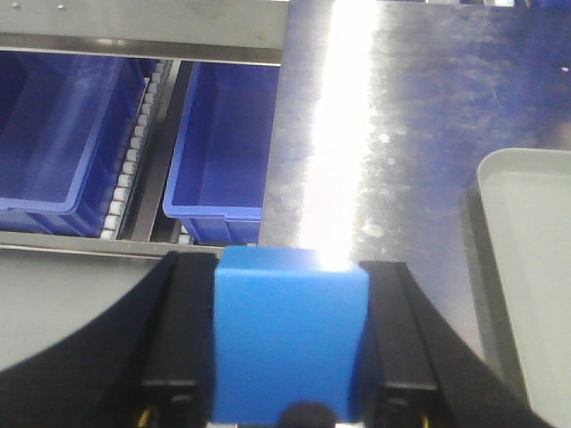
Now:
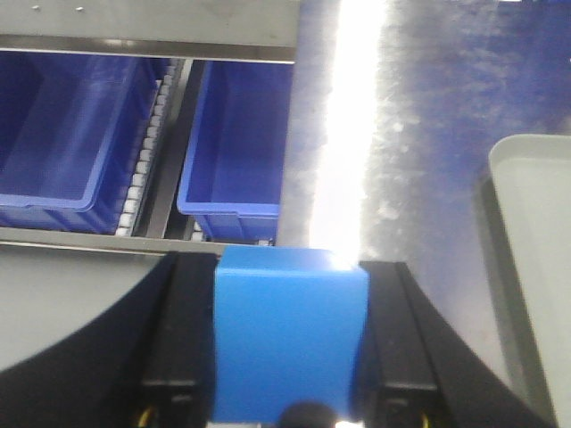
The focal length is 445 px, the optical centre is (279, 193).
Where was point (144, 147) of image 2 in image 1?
[131, 147]
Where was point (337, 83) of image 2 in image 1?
[323, 90]
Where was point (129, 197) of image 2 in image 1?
[115, 198]
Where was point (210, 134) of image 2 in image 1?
[198, 135]
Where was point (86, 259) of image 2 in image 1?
[71, 260]
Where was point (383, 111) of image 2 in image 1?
[370, 121]
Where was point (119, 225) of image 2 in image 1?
[105, 227]
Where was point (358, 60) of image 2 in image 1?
[345, 66]
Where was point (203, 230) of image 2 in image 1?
[190, 233]
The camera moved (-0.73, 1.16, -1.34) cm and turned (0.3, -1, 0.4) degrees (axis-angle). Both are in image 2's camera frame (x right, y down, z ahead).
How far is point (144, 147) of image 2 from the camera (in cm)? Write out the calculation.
Match in image 1: (131, 147)
Lens distortion: small
Without the rotation = (131, 147) rotated by (-0.3, 1, -0.4) degrees = (139, 151)
Disparity in x = 139 - 144 = -5 px, too small to triangulate
Depth by eye: about 109.2 cm
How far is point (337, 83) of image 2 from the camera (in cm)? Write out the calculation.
Match in image 1: (323, 90)
Lens distortion: small
Without the rotation = (323, 90) rotated by (-0.3, 1, -0.4) degrees = (330, 92)
Disparity in y = 92 - 83 = 9 px, too small to triangulate
Depth by eye: about 39.7 cm
